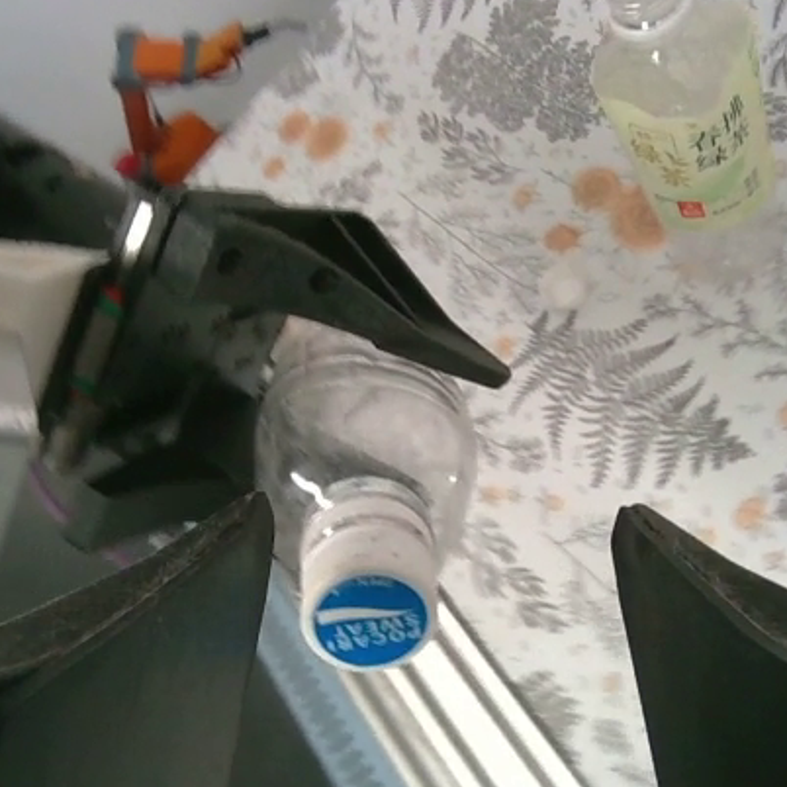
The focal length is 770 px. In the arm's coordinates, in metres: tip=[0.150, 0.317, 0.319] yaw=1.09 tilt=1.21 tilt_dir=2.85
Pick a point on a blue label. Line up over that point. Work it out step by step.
Blue label: pixel (370, 621)
Spot straight below the gripper: (706, 605)
Gap right in the image ≈ -0.022 m
Gap up in the image ≈ -0.019 m
Image right, in the arm's axes = (cos(yaw), sin(yaw)) = (cos(1.09), sin(1.09)) = (0.462, 0.887)
Image up, in the arm's axes = (-sin(yaw), cos(yaw)) = (-0.887, 0.462)
Move = gap right * image right + gap up * image up = -0.022 * (0.462, 0.887) + (-0.019) * (-0.887, 0.462) = (0.007, -0.028) m
New position = tip + move = (0.150, 0.317) + (0.007, -0.028) = (0.157, 0.289) m
Distance to move = sqrt(0.007^2 + (-0.028)^2) = 0.029 m
Lined up before moving (within 0.02 m)? 0.029 >= 0.02, so no
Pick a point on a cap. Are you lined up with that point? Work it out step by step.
Cap: pixel (370, 556)
Spot straight below the gripper: (706, 605)
Gap right in the image ≈ -0.019 m
Gap up in the image ≈ -0.007 m (measured parallel to the ground, though from here the point appears above the landing spot)
Image right, in the arm's axes = (cos(yaw), sin(yaw)) = (cos(1.09), sin(1.09)) = (0.462, 0.887)
Image up, in the arm's axes = (-sin(yaw), cos(yaw)) = (-0.887, 0.462)
Move = gap right * image right + gap up * image up = -0.019 * (0.462, 0.887) + (-0.007) * (-0.887, 0.462) = (-0.003, -0.020) m
New position = tip + move = (0.150, 0.317) + (-0.003, -0.020) = (0.147, 0.297) m
Distance to move = sqrt((-0.003)^2 + (-0.020)^2) = 0.02022 m
Lined up (within 0.02 m)? 0.02022 >= 0.02, so no
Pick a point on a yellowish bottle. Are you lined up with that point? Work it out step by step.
Yellowish bottle: pixel (678, 83)
Spot straight below the gripper: (706, 605)
Gap right in the image ≈ 0.037 m (measured parallel to the ground, though from here the point appears left of the landing spot)
Gap up in the image ≈ 0.183 m
Image right, in the arm's axes = (cos(yaw), sin(yaw)) = (cos(1.09), sin(1.09)) = (0.462, 0.887)
Image up, in the arm's axes = (-sin(yaw), cos(yaw)) = (-0.887, 0.462)
Move = gap right * image right + gap up * image up = 0.037 * (0.462, 0.887) + 0.183 * (-0.887, 0.462) = (-0.145, 0.117) m
New position = tip + move = (0.150, 0.317) + (-0.145, 0.117) = (0.005, 0.434) m
Distance to move = sqrt((-0.145)^2 + 0.117^2) = 0.186 m
Lined up (within 0.02 m)? 0.186 >= 0.02, so no
